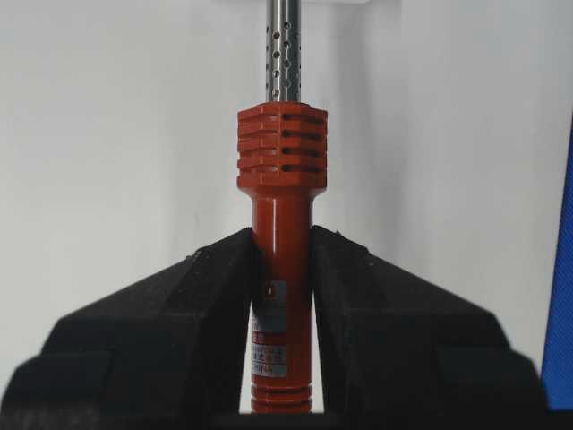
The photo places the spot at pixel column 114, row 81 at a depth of 197 millimetres.
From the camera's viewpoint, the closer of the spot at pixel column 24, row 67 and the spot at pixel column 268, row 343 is the spot at pixel column 268, row 343.
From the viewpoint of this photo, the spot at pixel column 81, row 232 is 208 millimetres away.
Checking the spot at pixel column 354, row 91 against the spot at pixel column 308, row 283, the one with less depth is the spot at pixel column 308, row 283.
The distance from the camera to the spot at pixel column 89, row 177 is 204 millimetres.
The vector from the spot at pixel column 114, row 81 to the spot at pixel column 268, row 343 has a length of 107 millimetres.
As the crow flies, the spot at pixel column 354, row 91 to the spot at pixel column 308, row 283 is 87 millimetres.
